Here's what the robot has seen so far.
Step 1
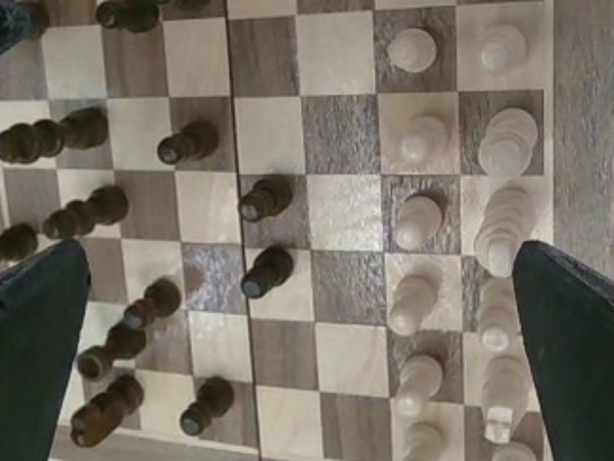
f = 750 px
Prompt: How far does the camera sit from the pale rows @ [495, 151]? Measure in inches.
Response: Roughly 8.6 in.

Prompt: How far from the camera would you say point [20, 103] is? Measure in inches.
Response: Somewhere near 12.8 in.

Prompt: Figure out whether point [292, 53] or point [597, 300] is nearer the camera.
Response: Should be point [597, 300].

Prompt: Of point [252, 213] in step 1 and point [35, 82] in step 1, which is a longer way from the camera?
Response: My answer is point [35, 82] in step 1.

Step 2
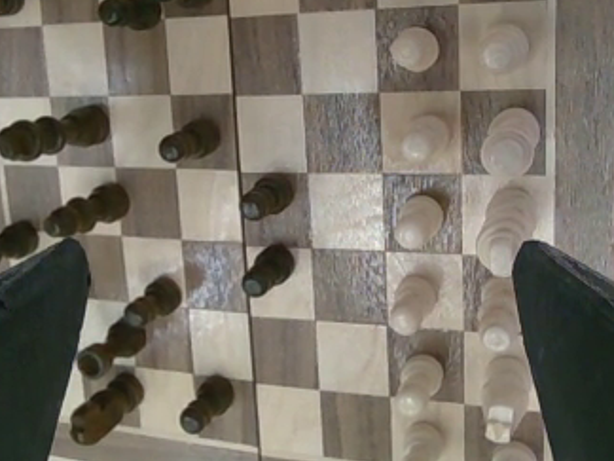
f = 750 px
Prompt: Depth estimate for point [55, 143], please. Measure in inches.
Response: Point [55, 143] sits about 11.3 in away.

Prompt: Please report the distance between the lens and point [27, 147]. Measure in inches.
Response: Close to 10.9 in.

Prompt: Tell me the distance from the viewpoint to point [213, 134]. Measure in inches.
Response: The camera is 11.7 in from point [213, 134].

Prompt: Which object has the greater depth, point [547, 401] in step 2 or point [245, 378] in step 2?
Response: I think point [245, 378] in step 2.

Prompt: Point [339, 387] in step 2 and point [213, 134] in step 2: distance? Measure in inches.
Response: approx 4.6 in

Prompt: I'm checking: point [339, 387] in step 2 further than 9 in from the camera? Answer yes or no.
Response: Yes

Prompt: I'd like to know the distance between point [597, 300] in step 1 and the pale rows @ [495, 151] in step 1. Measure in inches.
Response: It comes to 4.5 in.

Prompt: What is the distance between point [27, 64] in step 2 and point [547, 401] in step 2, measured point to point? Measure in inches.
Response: roughly 10.6 in

